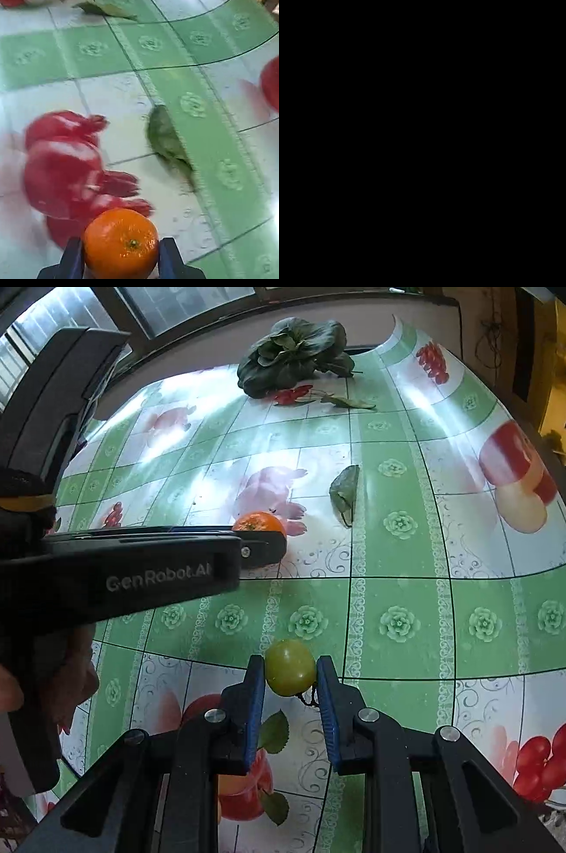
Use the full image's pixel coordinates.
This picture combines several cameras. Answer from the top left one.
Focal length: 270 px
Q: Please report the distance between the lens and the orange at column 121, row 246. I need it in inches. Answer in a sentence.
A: The orange at column 121, row 246 appears at a camera distance of 4.1 in.
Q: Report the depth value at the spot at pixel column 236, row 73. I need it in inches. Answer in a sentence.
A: In camera coordinates, the spot at pixel column 236, row 73 has a depth of 9.0 in.
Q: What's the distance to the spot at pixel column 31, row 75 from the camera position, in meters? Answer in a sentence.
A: Measured from the camera, the spot at pixel column 31, row 75 is 0.171 m away.
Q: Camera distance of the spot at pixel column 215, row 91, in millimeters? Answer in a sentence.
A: From the viewpoint of this photo, the spot at pixel column 215, row 91 is 215 mm away.
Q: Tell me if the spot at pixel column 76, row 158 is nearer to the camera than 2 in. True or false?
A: False
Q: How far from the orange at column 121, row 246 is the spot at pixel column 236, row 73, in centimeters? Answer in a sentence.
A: The distance separating the spot at pixel column 236, row 73 and the orange at column 121, row 246 is roughly 18.7 cm.
